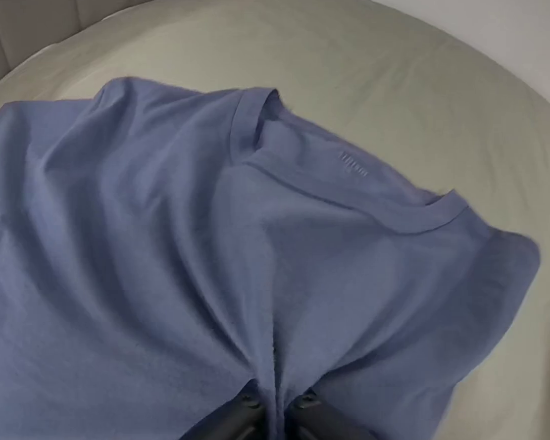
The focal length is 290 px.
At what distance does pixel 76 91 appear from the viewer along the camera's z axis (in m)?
0.25

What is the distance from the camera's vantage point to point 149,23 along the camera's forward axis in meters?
0.38

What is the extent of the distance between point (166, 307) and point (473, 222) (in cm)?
22.7

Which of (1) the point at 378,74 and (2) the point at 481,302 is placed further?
(1) the point at 378,74

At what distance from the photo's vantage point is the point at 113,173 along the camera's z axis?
177 millimetres

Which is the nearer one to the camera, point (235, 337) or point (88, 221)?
point (235, 337)

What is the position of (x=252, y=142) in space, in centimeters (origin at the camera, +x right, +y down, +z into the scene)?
(-1.7, -5.8, 20.8)

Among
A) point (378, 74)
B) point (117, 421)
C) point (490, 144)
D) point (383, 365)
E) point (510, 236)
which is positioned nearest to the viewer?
point (117, 421)

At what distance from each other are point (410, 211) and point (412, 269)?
4.9 cm

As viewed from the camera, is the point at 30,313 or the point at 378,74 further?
the point at 378,74

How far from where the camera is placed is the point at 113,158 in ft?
0.61

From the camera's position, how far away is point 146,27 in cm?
37.0

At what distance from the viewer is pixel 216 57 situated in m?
0.30

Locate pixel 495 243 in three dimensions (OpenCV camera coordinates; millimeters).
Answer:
(178, 13, 187)

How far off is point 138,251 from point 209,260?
0.136ft

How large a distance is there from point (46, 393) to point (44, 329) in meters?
0.04

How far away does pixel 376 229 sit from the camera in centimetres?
18.0

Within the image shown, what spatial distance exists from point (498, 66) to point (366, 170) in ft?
2.80

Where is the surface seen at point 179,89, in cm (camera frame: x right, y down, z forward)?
(-8.8, -12.2, 24.2)

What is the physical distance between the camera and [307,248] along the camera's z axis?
6.36 inches

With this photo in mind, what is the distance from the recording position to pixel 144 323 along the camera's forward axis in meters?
0.13

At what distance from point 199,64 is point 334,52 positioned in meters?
0.18

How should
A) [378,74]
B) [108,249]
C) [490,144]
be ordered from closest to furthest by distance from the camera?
[108,249], [490,144], [378,74]
